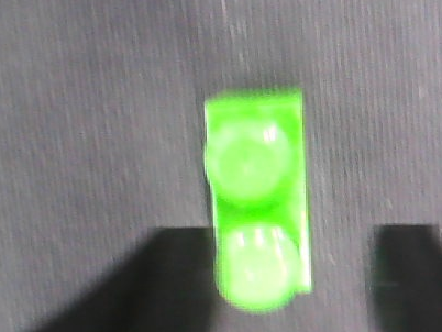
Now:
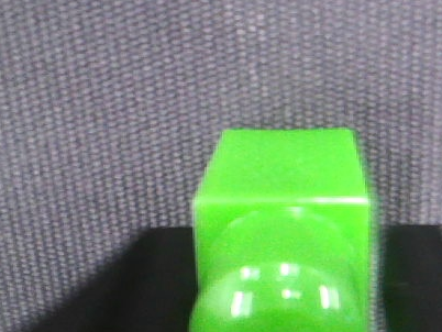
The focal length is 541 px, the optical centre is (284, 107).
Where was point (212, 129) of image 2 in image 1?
[216, 93]
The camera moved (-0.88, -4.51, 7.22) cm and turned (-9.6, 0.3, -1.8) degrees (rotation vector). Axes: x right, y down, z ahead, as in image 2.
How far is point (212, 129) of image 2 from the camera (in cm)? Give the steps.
Same point in image 1: (216, 93)
Lens distortion: small
With the camera's turn undone = (216, 93) rotated by (9.6, -0.3, 1.8) degrees = (214, -1)
Shift in y = -1 - 129 = -130 px
Pixels from centre = -1 - 107 = -108 px
Depth = (focal length · move down - pixels from centre · move ahead) / shift = (541 · (-4.51) - (-108) · 7.22) / (-130) = (-2439.91 - (-779.76)) / (-130) = -1660.15 / (-130) = 12.8 cm
